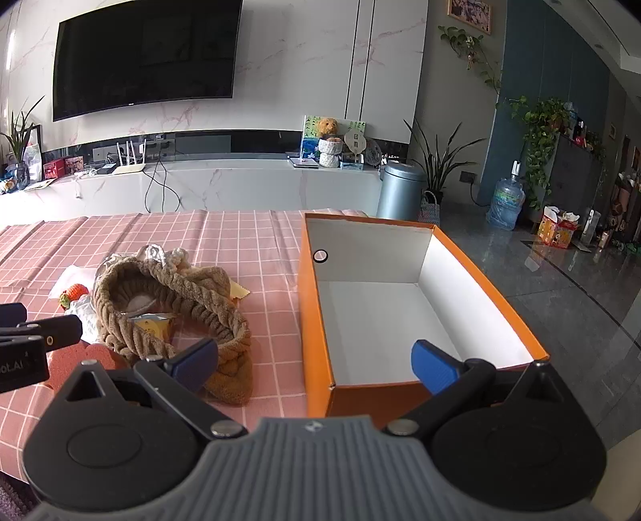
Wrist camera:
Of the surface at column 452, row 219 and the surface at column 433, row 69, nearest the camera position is the surface at column 433, row 69.
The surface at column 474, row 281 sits 0.34 m from the camera.
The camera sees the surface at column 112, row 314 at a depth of 0.25 m.
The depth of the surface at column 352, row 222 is 0.43 m.
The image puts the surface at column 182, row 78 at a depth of 1.28 m.
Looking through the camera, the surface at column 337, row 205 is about 1.75 m away.
